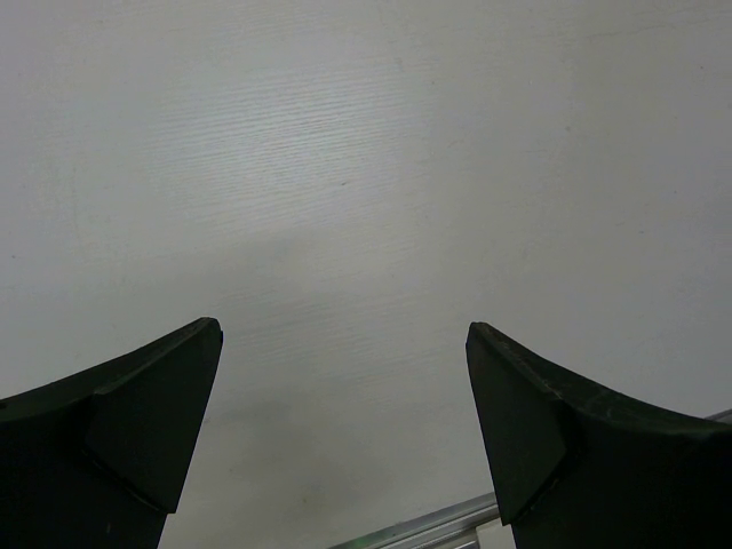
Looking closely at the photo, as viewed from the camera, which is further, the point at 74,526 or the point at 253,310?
the point at 253,310

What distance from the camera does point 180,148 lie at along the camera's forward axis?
34.0cm

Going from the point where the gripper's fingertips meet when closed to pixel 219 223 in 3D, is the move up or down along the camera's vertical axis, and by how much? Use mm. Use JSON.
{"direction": "up", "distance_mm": 60}

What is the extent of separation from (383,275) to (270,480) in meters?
0.191

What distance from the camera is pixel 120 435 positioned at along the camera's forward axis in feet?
0.299

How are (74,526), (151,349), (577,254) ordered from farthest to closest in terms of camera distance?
(577,254), (151,349), (74,526)

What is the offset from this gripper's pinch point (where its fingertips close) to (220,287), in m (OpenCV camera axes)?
(-0.101, -0.010, 0.200)

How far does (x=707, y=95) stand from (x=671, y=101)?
0.040m

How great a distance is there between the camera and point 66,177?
325 mm

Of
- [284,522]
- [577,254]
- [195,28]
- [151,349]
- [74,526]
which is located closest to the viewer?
[74,526]

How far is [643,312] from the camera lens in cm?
42.2

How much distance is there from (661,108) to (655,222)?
0.353 ft

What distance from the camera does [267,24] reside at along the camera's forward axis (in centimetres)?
34.8

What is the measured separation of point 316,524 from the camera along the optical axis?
14.62 inches

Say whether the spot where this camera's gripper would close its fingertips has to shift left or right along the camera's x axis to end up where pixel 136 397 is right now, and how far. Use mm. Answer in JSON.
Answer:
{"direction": "left", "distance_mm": 43}

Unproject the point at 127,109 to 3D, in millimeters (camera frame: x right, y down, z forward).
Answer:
(-171, -126, 331)

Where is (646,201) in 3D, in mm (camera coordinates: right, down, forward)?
(273, -73, 419)

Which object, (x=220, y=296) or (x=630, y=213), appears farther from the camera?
(x=630, y=213)

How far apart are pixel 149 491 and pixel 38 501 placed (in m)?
0.037

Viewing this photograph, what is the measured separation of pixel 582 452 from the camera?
0.235 ft

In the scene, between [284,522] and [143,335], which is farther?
[284,522]

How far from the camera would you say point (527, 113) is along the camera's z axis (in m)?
0.393

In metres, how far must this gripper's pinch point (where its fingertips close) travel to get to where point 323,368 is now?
0.226

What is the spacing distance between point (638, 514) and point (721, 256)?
1.629ft

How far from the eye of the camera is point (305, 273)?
361 mm

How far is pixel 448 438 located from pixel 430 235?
6.98 inches

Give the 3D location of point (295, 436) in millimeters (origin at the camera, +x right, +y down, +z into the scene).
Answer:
(-50, 128, 365)
